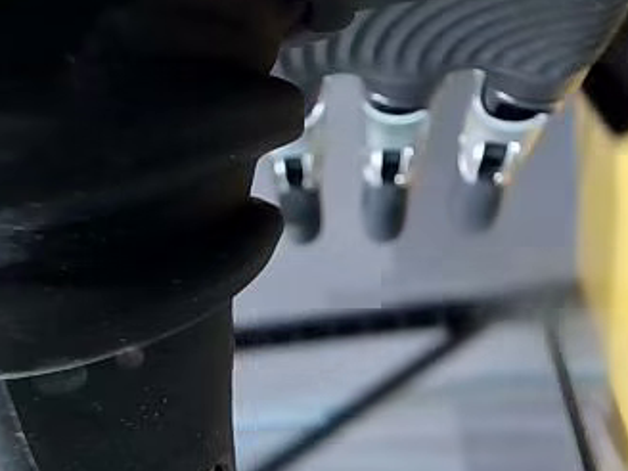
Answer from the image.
For point column 247, row 171 versus the black ribbed cover at column 54, row 104, closer to the camera is the black ribbed cover at column 54, row 104.
The distance between the camera and point column 259, row 249 comes out to 79 mm.
The camera depth at point column 267, row 136 is 74 mm.
Point column 207, row 443 and point column 43, row 251 differ in depth, and the closer of them is point column 43, row 251.
Point column 179, row 445 lies at roughly 83 mm from the camera.
